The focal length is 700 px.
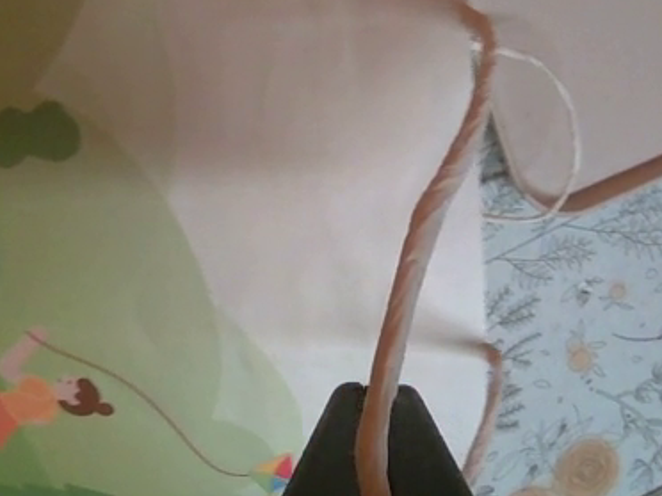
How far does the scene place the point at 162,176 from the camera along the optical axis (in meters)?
0.143

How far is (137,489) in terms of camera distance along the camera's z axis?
0.168 meters

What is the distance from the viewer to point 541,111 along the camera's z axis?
1.108 ft

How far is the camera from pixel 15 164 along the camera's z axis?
137mm

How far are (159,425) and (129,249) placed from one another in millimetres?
42

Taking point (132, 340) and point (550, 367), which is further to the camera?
point (550, 367)

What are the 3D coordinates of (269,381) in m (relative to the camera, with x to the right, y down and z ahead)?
(-0.013, 0.029, 0.157)

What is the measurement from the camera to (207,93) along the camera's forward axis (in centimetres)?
14.1

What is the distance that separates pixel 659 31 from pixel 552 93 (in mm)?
68

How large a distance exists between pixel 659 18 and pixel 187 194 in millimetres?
298

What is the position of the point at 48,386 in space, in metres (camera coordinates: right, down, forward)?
(-0.060, 0.029, 0.153)

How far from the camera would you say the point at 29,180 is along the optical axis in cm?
13.8

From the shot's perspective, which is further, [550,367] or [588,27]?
[550,367]

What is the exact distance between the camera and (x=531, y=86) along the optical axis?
33.4cm

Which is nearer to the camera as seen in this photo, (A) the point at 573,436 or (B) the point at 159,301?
(B) the point at 159,301

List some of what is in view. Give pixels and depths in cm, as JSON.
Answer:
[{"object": "paper bag", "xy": [146, 162], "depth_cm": 14.2}]

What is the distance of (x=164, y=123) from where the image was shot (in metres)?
0.141
